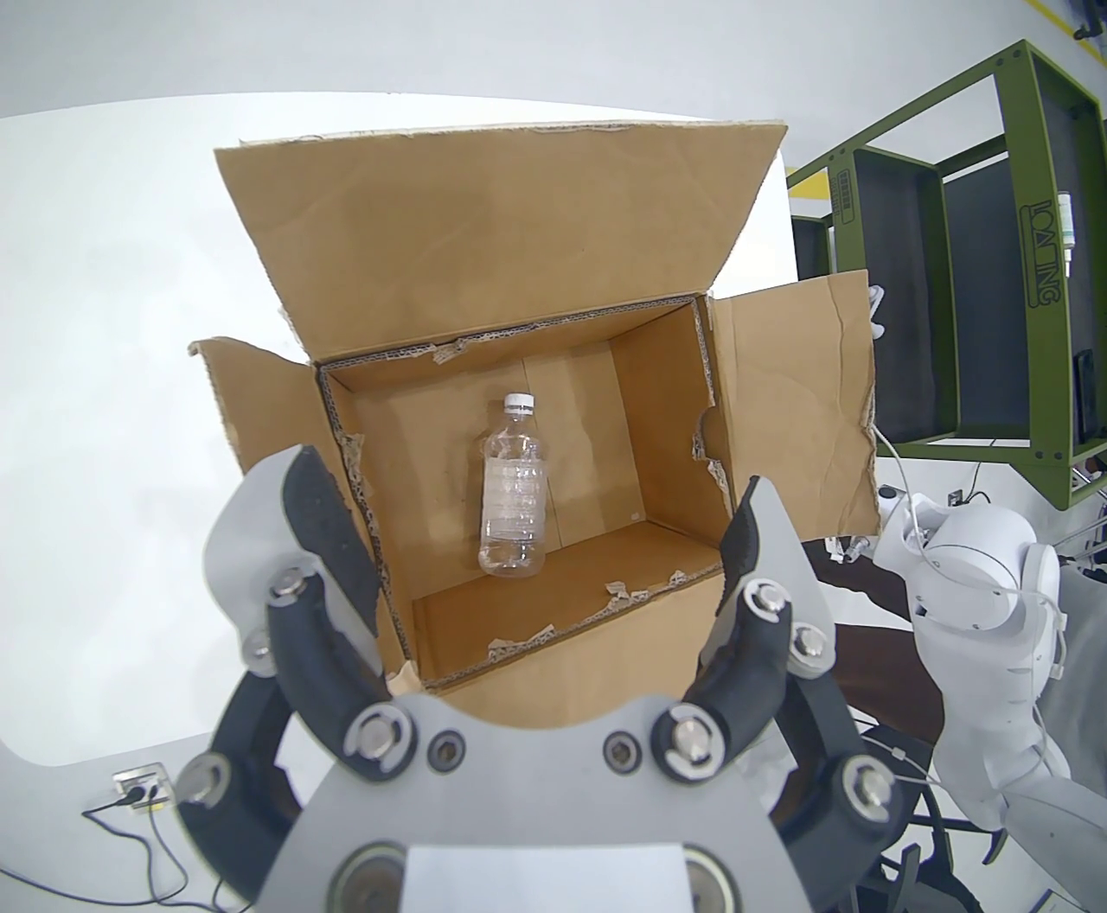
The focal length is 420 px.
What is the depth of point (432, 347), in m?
0.277
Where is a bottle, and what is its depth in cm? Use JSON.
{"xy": [514, 493], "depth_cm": 38.2}
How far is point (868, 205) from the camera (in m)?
0.881
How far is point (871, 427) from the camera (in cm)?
32.8
